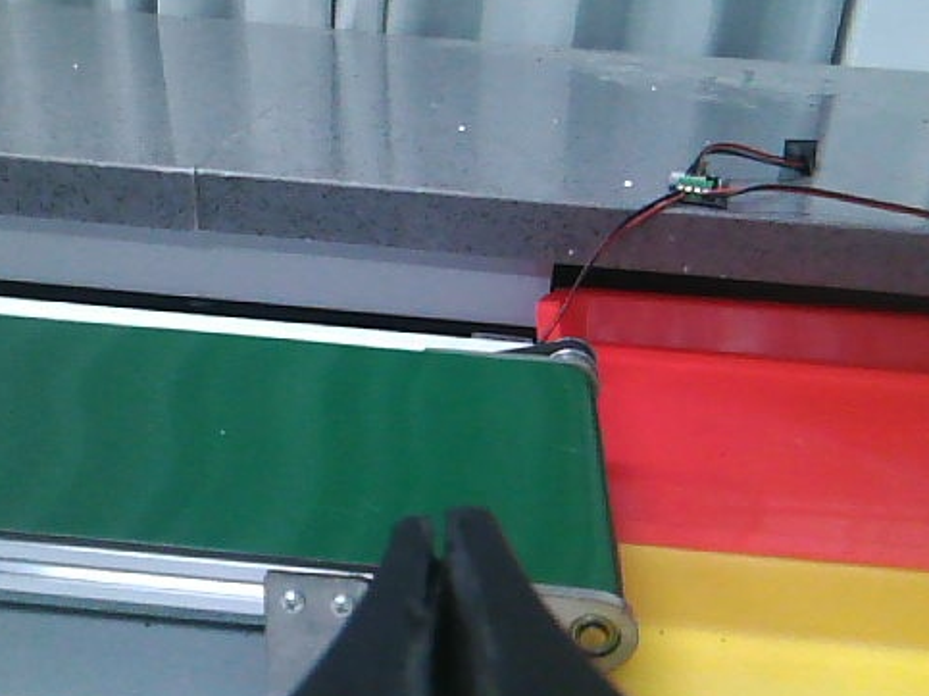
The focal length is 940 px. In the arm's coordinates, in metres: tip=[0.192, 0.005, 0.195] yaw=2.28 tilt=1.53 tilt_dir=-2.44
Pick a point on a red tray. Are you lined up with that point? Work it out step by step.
Red tray: at (818, 433)
Going straight down, the gripper lands: below the picture
Offset right in the picture ≈ 0.206 m
Offset up in the picture ≈ 0.355 m
Picture right, in the arm's axes = (cos(yaw), sin(yaw)) = (cos(2.28), sin(2.28)) = (-0.651, 0.759)
Picture up, in the arm's axes = (-sin(yaw), cos(yaw)) = (-0.759, -0.651)
Move = offset right × picture right + offset up × picture up = 0.206 × (-0.651, 0.759) + 0.355 × (-0.759, -0.651) = (-0.404, -0.075) m
Goal = tip + move = (0.192, 0.005) + (-0.404, -0.075) = (-0.212, -0.070) m
Distance to move = √((-0.404)² + (-0.075)²) = 0.411 m
Lined up (within 0.02 m)? 0.411 ≥ 0.02, so no
